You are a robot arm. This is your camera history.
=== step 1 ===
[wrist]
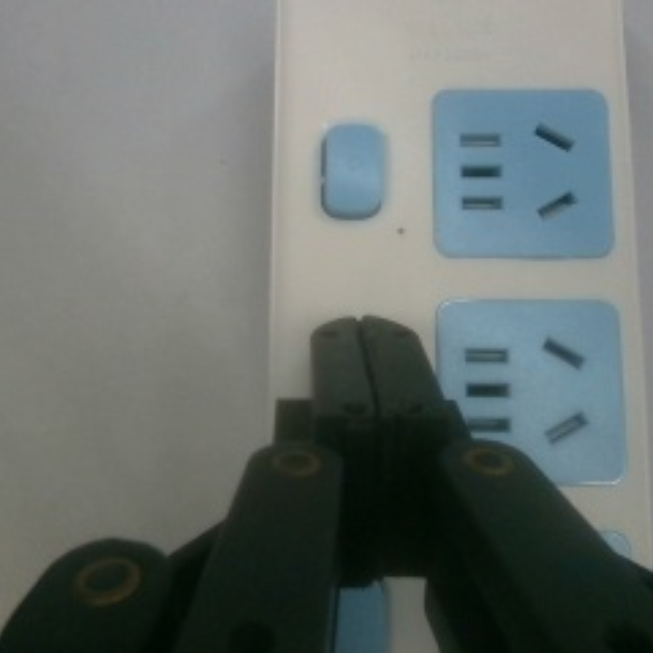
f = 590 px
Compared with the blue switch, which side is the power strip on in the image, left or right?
right

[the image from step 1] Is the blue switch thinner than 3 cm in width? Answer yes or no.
Yes

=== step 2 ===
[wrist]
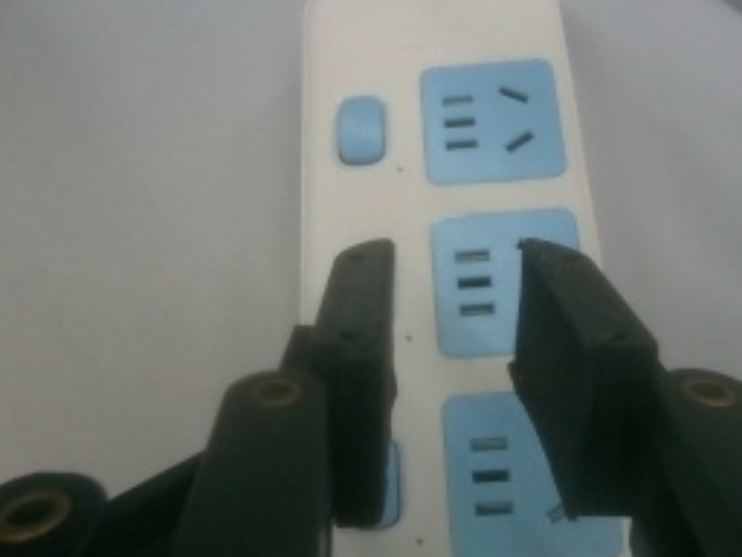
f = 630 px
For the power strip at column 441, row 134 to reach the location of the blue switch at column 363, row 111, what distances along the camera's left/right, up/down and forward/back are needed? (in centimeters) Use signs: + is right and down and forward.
(-2.0, -0.6, +0.2)

